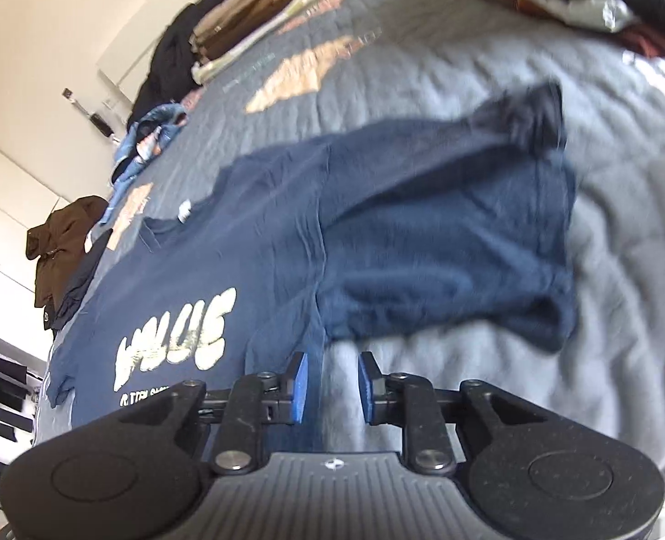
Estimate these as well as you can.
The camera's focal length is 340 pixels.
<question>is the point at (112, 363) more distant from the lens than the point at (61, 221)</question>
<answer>No.</answer>
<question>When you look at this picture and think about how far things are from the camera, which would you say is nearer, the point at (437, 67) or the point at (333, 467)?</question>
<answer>The point at (333, 467).</answer>
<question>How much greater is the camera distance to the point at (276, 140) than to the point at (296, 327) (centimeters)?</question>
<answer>18.8cm.</answer>
